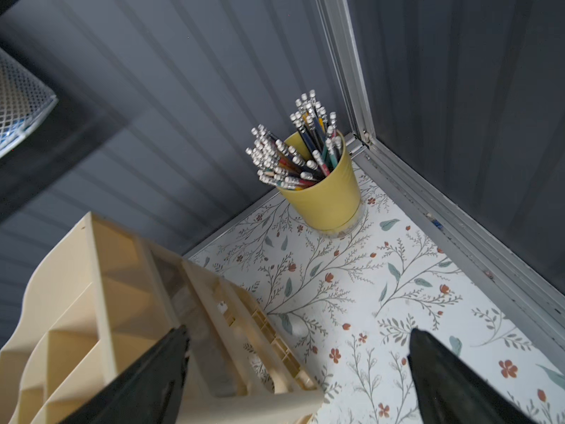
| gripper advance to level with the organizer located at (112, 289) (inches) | 2.7 |
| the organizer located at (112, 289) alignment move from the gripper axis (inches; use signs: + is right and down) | -5.6, 1.6 |
